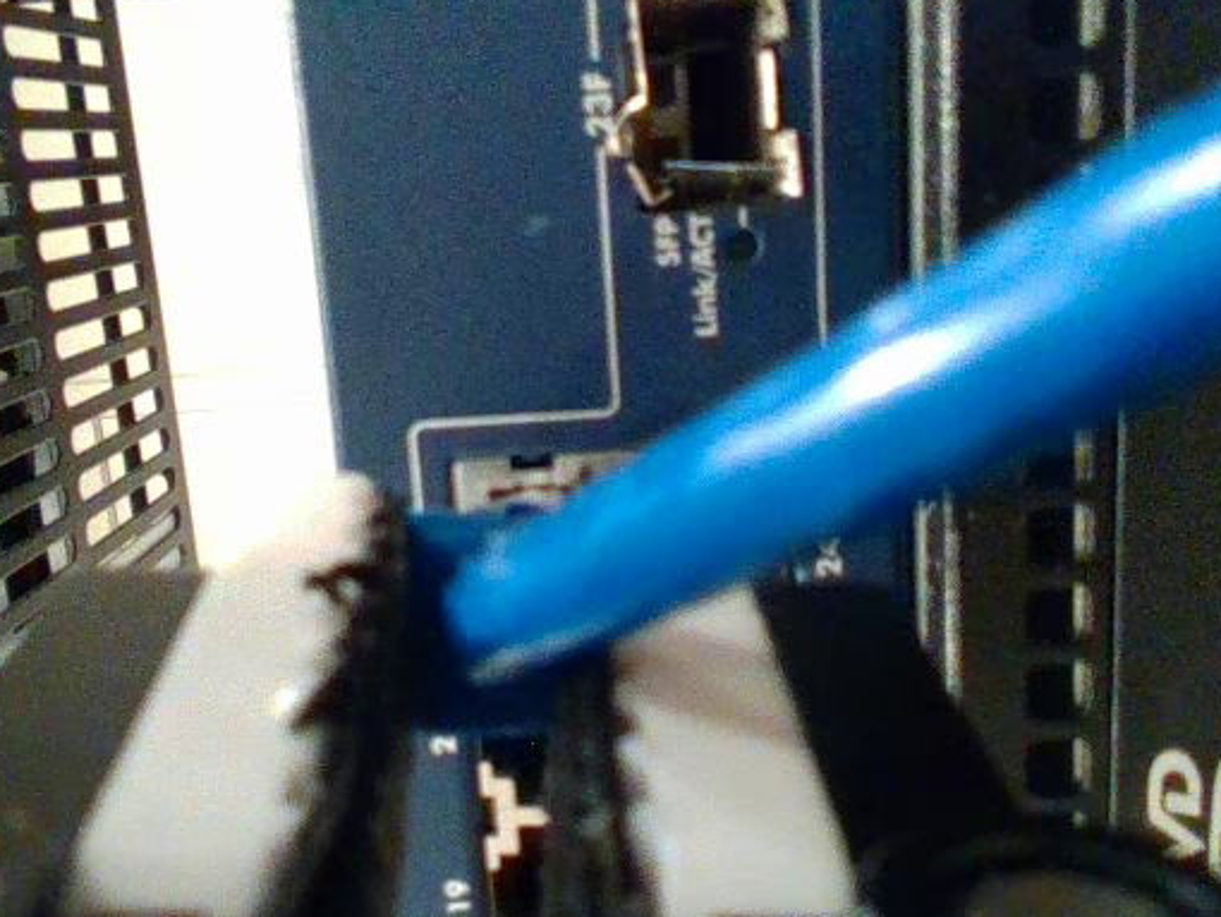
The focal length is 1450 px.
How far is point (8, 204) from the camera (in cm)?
42.1
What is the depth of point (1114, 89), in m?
0.097
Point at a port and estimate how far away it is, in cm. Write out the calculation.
Pixel: (705, 140)
Edge pixels: (630, 93), (778, 80)
Apparent size = √((778 − 630)² + (93 − 80)²) = 149 px
Real size ≈ 1.1 cm
Depth = focal length × real size ÷ apparent size = 1450 × 1.1 ÷ 149 = 10.7 cm
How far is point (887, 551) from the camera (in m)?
0.117
